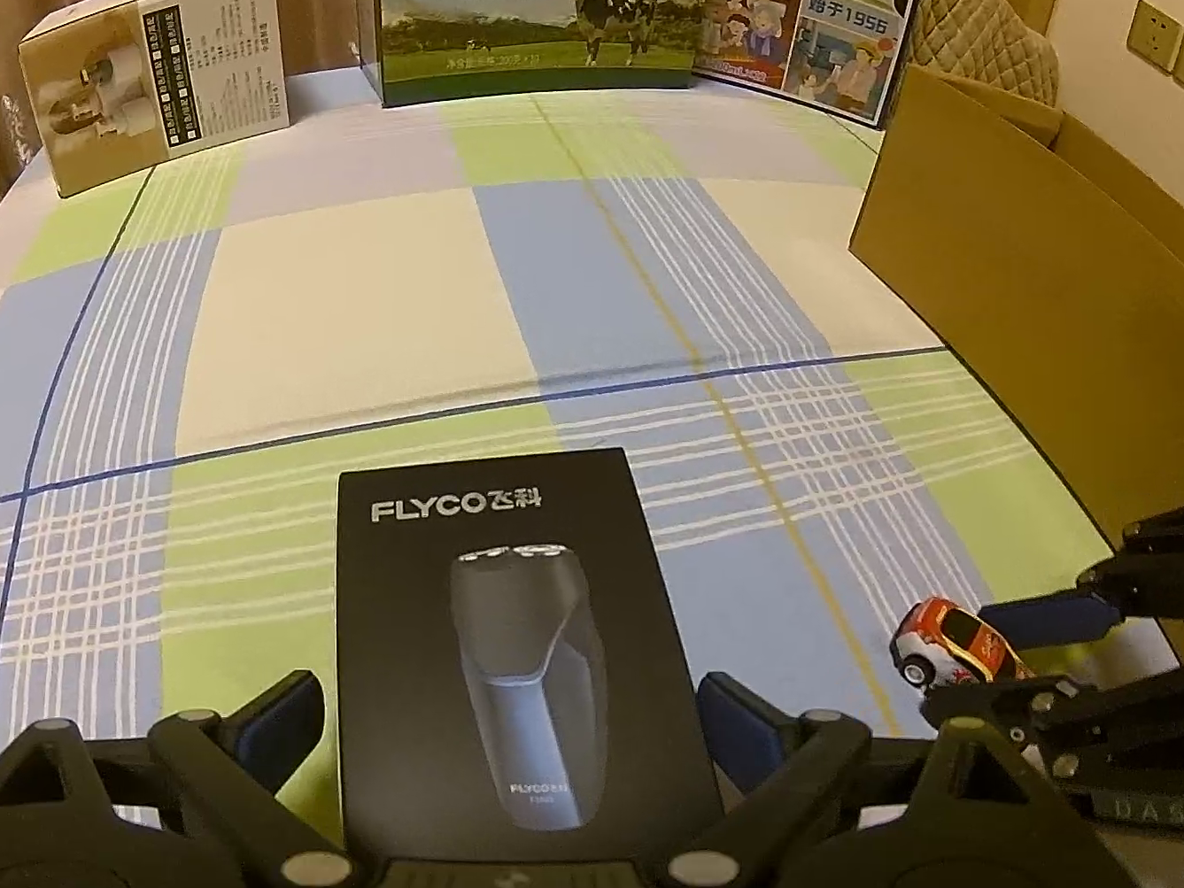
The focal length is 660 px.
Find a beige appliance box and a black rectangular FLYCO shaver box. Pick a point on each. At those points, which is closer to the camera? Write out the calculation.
Beige appliance box: at (161, 68), depth ~ 31.8 cm
Black rectangular FLYCO shaver box: at (515, 695), depth ~ 13.0 cm
Depths: 13.0 < 31.8
Closer: black rectangular FLYCO shaver box
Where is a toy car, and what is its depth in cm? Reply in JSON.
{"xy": [943, 644], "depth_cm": 17.5}
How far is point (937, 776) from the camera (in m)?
0.07
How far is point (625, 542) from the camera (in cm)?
15.2
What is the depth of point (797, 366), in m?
0.27
